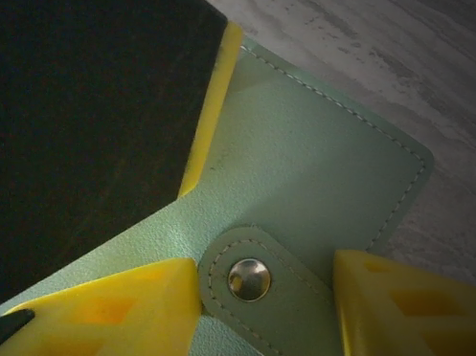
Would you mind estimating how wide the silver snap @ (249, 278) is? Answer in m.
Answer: 0.011m
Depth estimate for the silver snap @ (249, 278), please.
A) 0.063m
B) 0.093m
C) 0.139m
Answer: B
